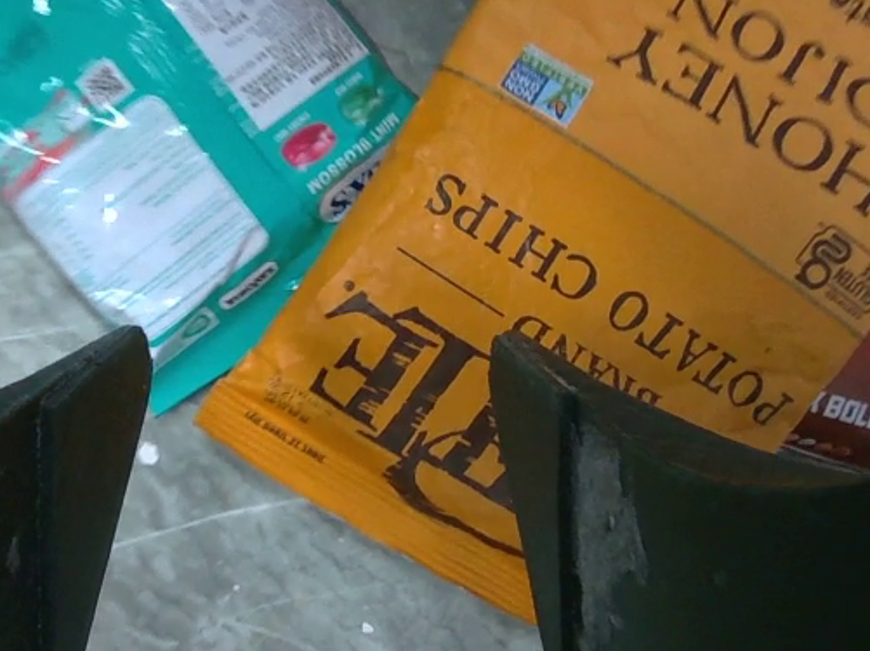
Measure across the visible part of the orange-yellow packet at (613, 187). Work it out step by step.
Real size: about 15.8 cm
Endpoints: (440, 73), (855, 346)
Size in pixels = sqrt((855 - 440)^2 + (346 - 73)^2) = 497 px
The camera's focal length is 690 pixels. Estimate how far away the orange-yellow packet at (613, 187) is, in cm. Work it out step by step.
Depth = focal length * real size / size in pixels = 690 * 15.8 / 497 = 21.9 cm
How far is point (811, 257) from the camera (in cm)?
20.6
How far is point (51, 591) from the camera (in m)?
0.10
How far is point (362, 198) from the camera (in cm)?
21.7
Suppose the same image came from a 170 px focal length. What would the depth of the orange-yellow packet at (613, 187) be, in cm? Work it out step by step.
Depth = focal length * real size / size in pixels = 170 * 15.8 / 497 = 5.4 cm
